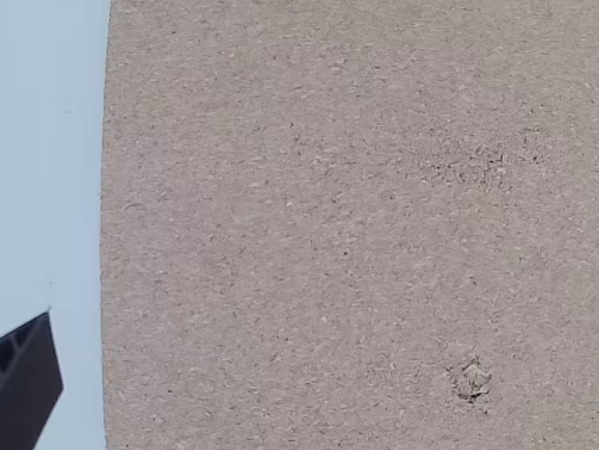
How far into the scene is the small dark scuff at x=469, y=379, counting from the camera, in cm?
roughly 23.7 centimeters
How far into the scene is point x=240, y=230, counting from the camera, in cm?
roughly 25.3 centimeters
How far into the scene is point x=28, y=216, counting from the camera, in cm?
roughly 26.4 centimeters
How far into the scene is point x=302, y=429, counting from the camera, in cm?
roughly 23.8 centimeters
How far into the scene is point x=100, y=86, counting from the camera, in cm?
roughly 27.0 centimeters
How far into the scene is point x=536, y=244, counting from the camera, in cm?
roughly 24.2 centimeters
